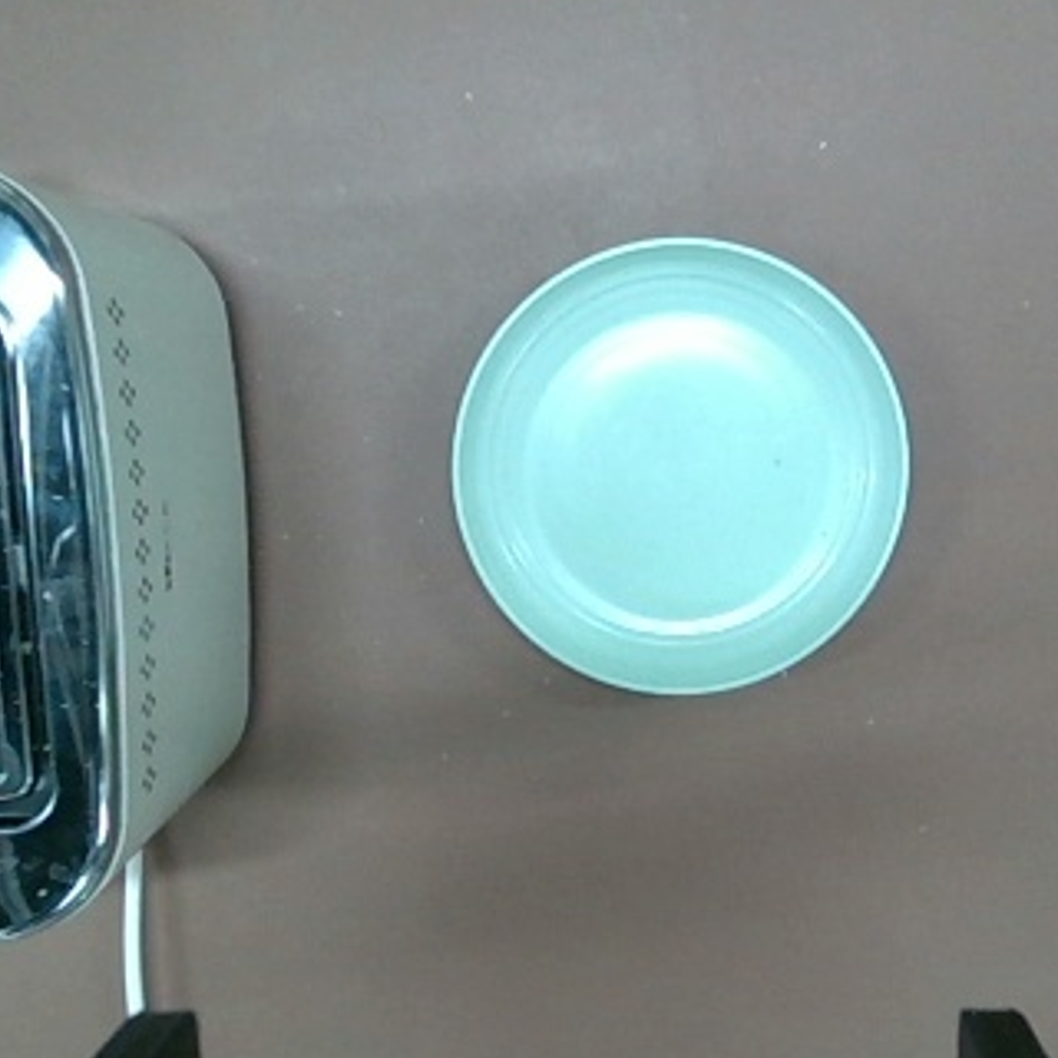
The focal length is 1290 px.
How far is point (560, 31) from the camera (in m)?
0.554
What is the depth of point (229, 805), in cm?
59.2
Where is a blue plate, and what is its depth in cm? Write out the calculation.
Position in the image: (679, 471)
Opposite edges: (454, 466), (907, 466)
Span in pixels = 907 - 454 = 453 px
Real span: about 19.9 cm
Depth = focal length * real span / span in pixels = 1290 * 19.9 / 453 = 56.7 cm
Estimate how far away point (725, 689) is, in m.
0.575
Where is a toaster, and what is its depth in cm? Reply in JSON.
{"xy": [4, 358], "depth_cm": 38.7}
